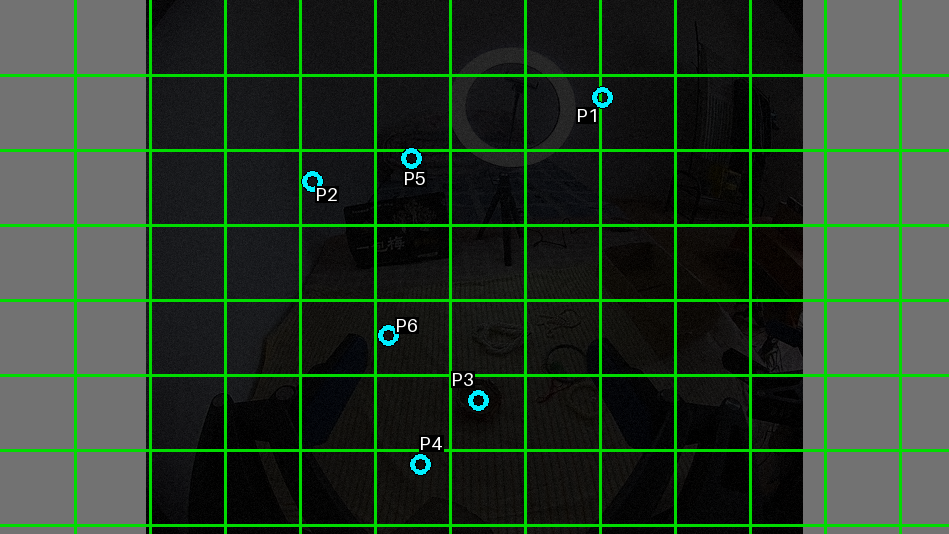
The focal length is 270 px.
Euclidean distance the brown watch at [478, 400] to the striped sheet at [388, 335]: 0.186 m
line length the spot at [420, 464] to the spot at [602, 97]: 2.127 m
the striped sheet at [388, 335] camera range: 0.416 m
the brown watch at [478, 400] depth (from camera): 0.324 m
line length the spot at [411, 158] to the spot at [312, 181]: 0.665 m
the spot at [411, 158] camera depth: 1.166 m
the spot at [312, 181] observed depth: 0.583 m
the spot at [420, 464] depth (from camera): 0.247 m
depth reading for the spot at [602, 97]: 1.452 m
